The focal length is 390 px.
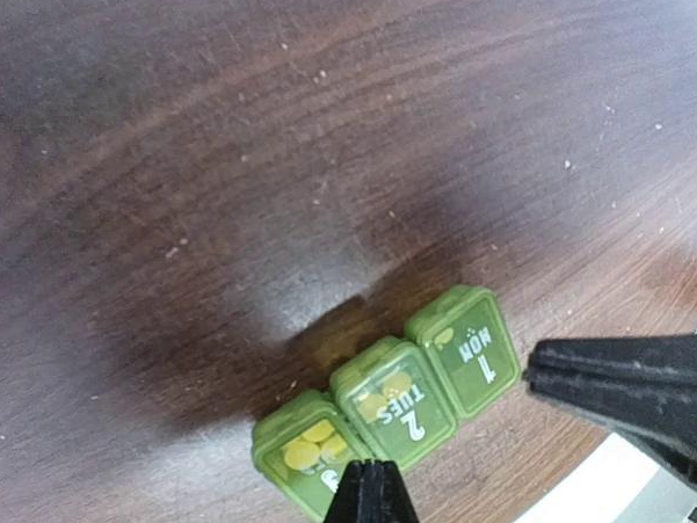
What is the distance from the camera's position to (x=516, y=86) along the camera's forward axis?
0.14 m

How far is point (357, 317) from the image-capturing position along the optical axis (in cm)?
12.6

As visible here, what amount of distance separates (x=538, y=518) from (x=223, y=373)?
217 mm

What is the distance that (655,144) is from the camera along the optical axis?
0.18 m

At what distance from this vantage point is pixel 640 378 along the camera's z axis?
2.39 inches

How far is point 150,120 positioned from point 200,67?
20 mm

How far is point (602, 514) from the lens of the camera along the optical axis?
22.7 cm

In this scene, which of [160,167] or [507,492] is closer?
[160,167]

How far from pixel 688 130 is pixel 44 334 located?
365mm

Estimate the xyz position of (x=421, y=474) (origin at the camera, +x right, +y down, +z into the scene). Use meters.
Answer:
(0.030, 0.090, 0.146)

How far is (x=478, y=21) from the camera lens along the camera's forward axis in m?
0.12

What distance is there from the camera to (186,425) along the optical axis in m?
0.11

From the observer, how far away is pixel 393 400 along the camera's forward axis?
0.11m

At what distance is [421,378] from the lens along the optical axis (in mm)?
109

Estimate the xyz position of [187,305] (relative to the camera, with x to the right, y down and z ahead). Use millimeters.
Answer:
(-47, 12, 107)

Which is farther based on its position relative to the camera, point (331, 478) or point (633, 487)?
point (633, 487)

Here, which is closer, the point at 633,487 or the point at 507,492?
the point at 507,492

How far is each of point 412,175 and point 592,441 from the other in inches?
8.05

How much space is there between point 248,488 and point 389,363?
72 millimetres

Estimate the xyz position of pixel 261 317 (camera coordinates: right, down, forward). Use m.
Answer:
(-0.026, 0.017, 0.115)

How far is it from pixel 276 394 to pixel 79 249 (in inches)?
2.98

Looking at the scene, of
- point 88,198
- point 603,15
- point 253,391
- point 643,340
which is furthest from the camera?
point 603,15

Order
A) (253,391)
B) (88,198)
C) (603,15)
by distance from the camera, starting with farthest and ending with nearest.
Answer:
1. (603,15)
2. (253,391)
3. (88,198)
